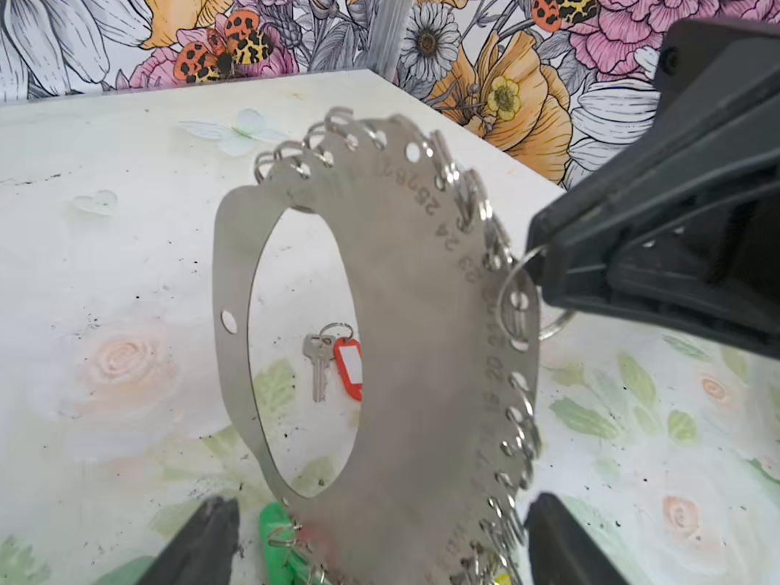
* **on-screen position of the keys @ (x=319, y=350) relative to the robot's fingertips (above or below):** Above.
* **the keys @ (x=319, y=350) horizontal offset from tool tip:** 41 millimetres to the left.
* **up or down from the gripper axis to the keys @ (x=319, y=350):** Down.
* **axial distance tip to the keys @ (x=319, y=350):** 216 millimetres.
